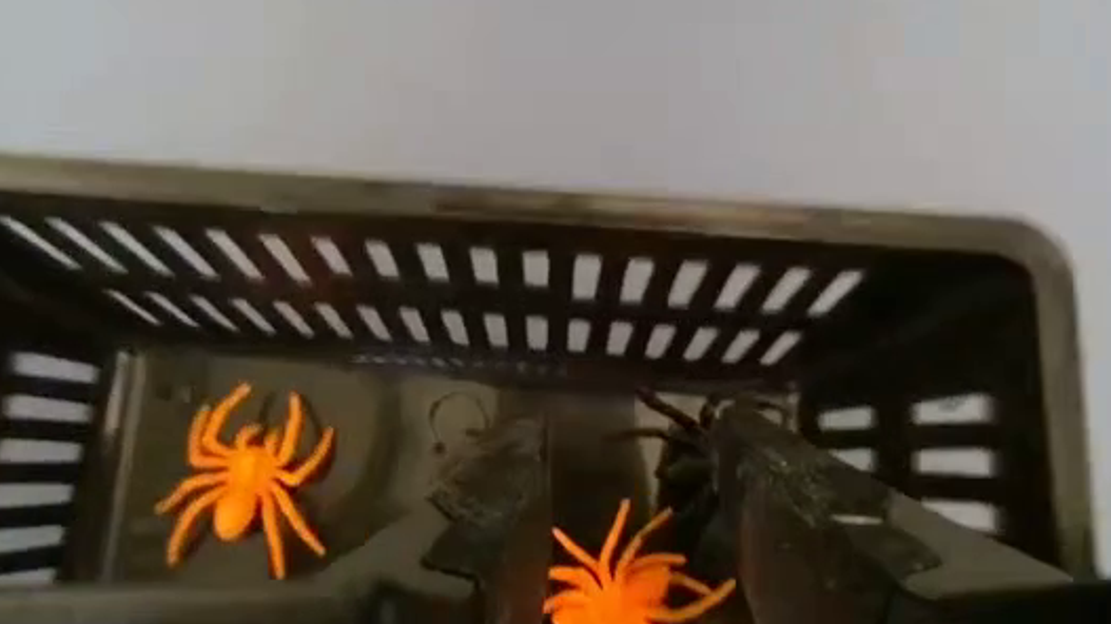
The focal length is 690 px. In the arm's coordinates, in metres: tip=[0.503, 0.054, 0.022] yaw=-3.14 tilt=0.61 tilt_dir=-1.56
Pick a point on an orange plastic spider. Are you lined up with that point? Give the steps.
Orange plastic spider: at (618, 603)
Going straight down, the gripper lands at: (624, 458)
Offset right in the picture: about -0.002 m
Offset up in the picture: about -0.024 m
Picture right, in the arm's axes = (cos(yaw), sin(yaw)) = (cos(-3.14), sin(-3.14)) = (-1.000, -0.002)
Picture up, in the arm's axes = (-sin(yaw), cos(yaw)) = (0.002, -1.000)
Move = offset right * picture right + offset up * picture up = -0.002 * (-1.000, -0.002) + (-0.024) * (0.002, -1.000) = (0.002, 0.024) m
New position = tip + move = (0.503, 0.054) + (0.002, 0.024) = (0.505, 0.078) m
Distance to move = sqrt(0.002^2 + 0.024^2) = 0.024 m
Lined up (within 0.02 m)? 0.024 >= 0.02, so no
